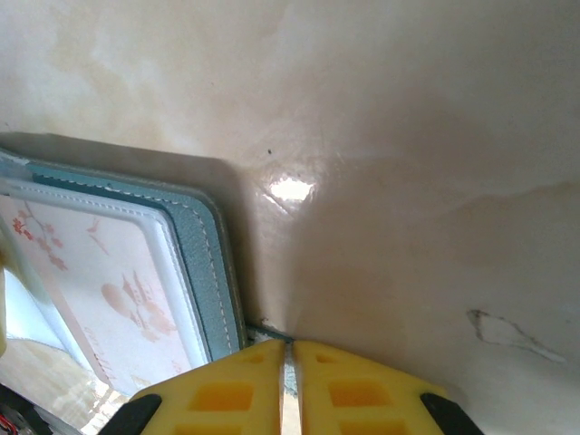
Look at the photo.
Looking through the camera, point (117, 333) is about 12 cm away.
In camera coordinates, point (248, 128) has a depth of 6 cm.
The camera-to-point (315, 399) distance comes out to 6 cm.
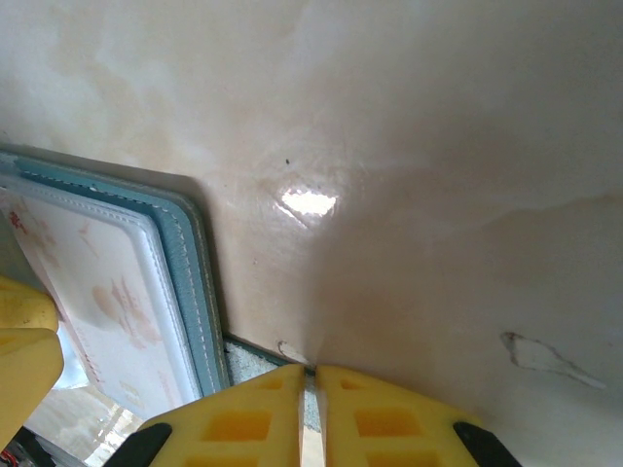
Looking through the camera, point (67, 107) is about 8 cm away.
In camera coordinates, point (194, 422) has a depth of 6 cm.
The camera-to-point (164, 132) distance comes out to 7 cm.
